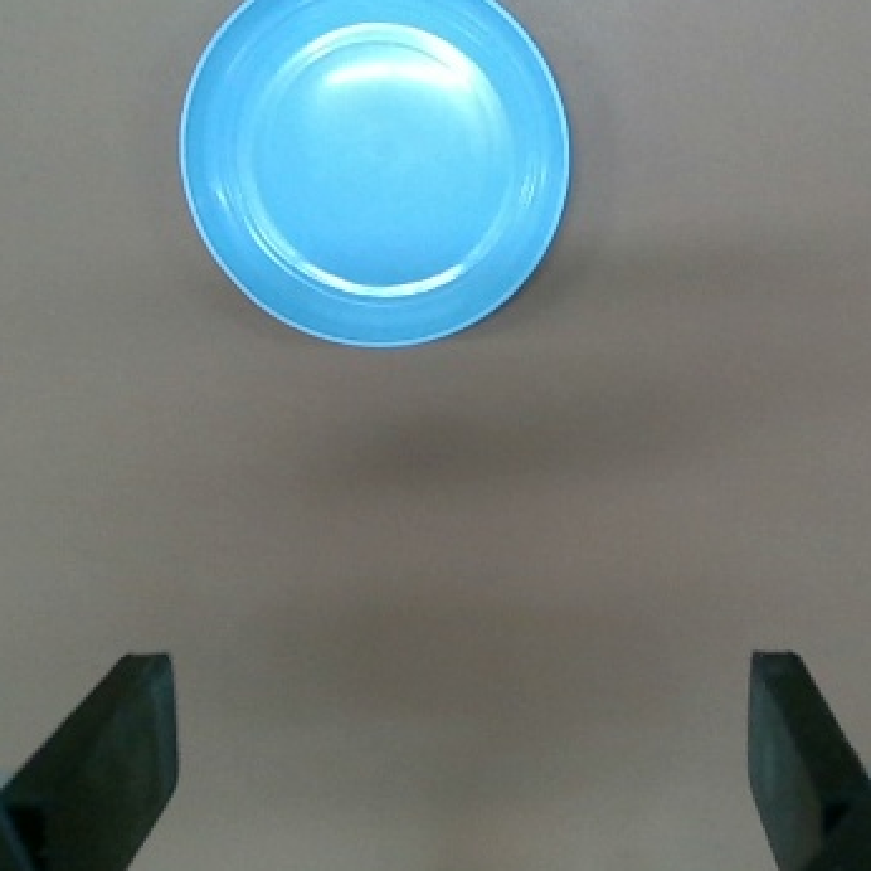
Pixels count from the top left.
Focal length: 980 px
Tell me how far the end effector's fingertips are from the blue plate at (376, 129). Measure in millimeters. Roughly is fine. Reply in plain English. Looks like 388 millimetres.
